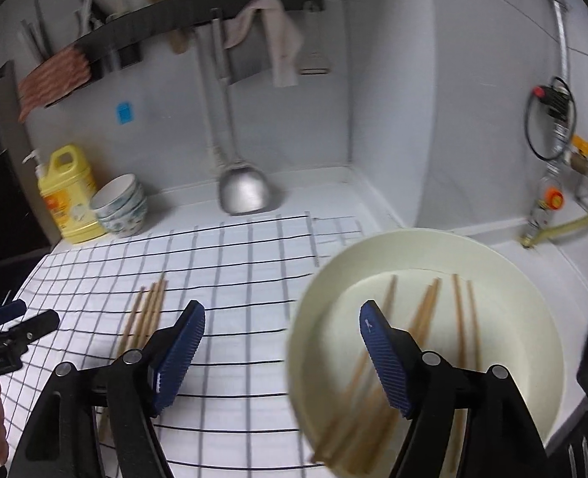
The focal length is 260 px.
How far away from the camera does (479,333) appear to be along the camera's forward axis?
217 mm

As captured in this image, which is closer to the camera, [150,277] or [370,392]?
[370,392]

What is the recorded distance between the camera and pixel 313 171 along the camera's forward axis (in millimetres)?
526

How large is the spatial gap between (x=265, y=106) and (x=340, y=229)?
26.6 centimetres

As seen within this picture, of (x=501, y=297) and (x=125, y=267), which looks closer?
(x=501, y=297)

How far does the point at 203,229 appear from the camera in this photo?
409mm

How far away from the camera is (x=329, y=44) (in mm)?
374

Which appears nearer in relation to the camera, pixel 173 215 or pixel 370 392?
pixel 370 392

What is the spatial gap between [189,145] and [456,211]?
0.478 m

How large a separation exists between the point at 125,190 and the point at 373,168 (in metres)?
0.444

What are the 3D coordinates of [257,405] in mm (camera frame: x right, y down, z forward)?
(-33, 159, 208)

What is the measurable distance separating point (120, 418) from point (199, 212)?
1.587 feet

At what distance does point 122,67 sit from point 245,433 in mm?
548

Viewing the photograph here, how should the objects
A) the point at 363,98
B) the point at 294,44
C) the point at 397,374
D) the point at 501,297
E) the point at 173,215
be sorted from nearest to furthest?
1. the point at 397,374
2. the point at 501,297
3. the point at 294,44
4. the point at 363,98
5. the point at 173,215

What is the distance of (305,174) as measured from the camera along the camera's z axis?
52.7 centimetres

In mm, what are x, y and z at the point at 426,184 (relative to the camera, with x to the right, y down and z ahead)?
(162, -66, 282)

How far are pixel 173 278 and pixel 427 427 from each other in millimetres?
369

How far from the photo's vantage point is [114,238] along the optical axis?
16.64 inches

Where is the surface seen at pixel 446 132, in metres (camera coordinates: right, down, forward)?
(0.176, -0.122, 0.241)

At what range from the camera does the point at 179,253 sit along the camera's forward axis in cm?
38.4

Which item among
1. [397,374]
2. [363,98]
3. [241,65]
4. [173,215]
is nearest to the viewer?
[397,374]

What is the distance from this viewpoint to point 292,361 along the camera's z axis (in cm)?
18.5

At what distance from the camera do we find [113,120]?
387 mm
